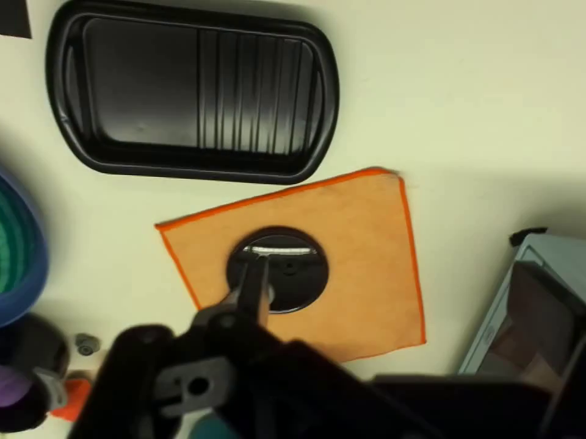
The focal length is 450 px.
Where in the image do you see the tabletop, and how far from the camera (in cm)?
(475, 134), 47.0 cm

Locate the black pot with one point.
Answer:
[26, 344]

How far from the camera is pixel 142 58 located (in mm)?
410

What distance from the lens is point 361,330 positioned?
592 millimetres

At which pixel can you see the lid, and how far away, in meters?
[289,280], 0.531 meters

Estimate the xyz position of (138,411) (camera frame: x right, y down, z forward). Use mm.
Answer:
(-29, 36, 85)

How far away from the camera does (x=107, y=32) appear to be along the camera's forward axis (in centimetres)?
39.6

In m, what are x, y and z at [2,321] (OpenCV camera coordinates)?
(-0.325, 0.115, 0.507)

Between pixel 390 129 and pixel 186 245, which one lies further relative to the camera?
pixel 186 245

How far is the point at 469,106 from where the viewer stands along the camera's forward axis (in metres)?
0.455

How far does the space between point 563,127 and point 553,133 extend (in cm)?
1.1

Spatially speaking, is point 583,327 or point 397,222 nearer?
point 583,327

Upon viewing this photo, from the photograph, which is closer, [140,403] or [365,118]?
[140,403]

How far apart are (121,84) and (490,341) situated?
0.502 meters

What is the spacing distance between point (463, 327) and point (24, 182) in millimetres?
561

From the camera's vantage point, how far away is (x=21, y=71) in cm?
41.3

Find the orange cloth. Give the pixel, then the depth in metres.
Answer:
[371, 244], 0.526 metres

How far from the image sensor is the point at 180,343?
11.4 centimetres

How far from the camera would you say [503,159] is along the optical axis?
486 millimetres

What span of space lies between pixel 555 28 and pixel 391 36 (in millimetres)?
158

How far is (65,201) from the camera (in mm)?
478
